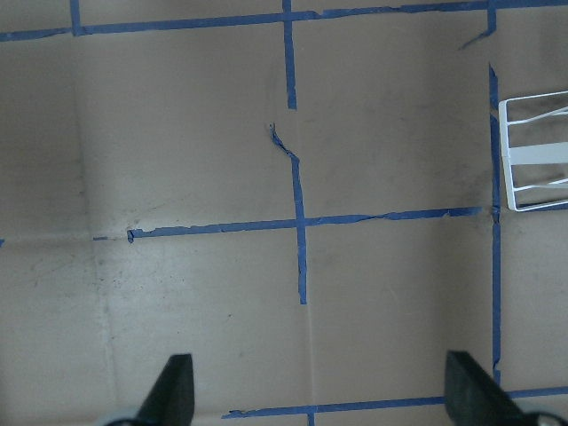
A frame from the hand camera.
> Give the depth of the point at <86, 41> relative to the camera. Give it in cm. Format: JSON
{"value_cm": 46.8}
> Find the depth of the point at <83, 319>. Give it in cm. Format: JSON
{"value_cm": 50.2}
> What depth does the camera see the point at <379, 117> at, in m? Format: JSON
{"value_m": 0.482}
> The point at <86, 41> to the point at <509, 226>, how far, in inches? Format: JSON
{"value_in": 21.4}
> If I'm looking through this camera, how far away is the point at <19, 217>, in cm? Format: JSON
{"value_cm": 48.8}
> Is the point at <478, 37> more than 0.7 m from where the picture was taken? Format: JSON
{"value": false}
